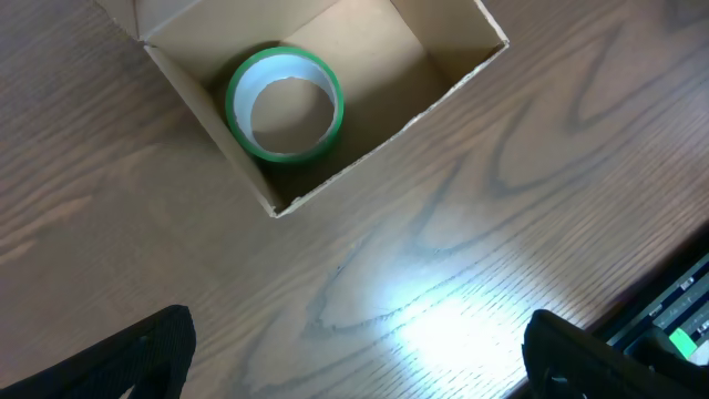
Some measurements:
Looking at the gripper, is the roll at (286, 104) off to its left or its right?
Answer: Horizontally, the roll at (286, 104) is offset from the gripper to the left.
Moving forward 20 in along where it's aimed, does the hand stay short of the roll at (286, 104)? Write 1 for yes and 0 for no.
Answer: 0
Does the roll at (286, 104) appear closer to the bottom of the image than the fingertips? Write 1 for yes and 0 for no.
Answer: 0.
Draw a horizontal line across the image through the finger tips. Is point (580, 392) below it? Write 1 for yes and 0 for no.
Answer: 1.
